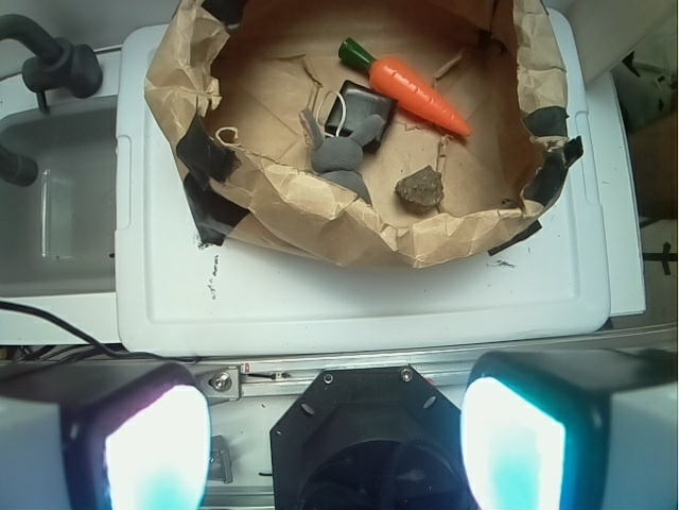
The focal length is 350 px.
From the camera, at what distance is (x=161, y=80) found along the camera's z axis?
8.21 inches

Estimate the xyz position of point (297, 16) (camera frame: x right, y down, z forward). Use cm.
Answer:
(-2.1, -20.7, 28.8)

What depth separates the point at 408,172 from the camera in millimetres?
294

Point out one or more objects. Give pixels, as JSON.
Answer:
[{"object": "paper bag", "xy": [319, 230]}]

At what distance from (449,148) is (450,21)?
0.11 meters

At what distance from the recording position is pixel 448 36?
295mm

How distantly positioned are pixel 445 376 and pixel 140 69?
378 millimetres

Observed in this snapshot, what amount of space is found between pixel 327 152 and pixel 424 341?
0.17m

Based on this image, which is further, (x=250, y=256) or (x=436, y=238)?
(x=250, y=256)

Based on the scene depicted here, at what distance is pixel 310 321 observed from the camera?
289mm

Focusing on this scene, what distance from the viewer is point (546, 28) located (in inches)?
7.88

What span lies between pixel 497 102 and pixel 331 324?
233 mm

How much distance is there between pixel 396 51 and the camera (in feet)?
0.97

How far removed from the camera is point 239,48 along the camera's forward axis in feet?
0.96

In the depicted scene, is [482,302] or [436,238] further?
[482,302]

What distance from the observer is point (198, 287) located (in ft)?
0.96

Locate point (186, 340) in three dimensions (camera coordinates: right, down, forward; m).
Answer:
(-0.113, 0.067, 0.288)
